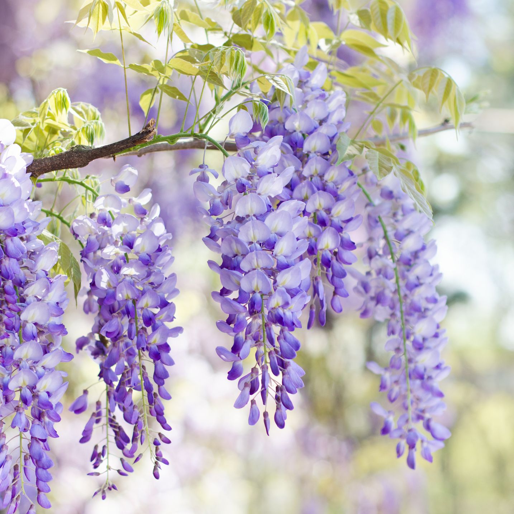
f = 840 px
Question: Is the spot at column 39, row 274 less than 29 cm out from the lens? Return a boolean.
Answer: false

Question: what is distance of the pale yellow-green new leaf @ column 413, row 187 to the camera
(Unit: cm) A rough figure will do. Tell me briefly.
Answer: Close to 64 cm.

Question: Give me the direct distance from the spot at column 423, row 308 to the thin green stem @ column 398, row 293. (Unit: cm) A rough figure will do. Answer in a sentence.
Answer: The distance is about 3 cm.

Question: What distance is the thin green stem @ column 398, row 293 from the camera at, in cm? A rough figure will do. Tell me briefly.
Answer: Somewhere near 69 cm.

